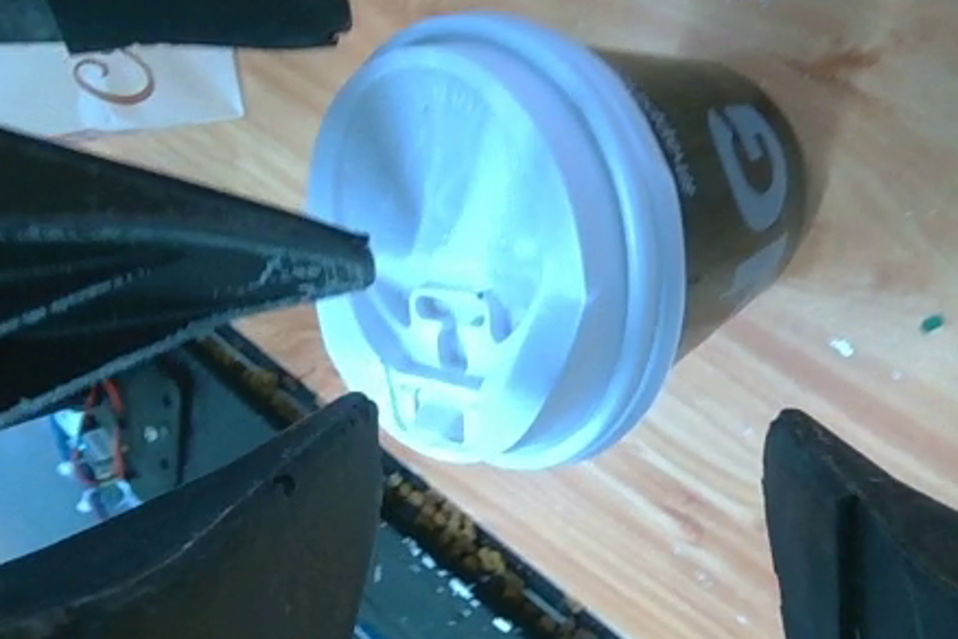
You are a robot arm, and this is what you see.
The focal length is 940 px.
sideways move to the white lid at pixel (497, 342): 1.4 cm to the left
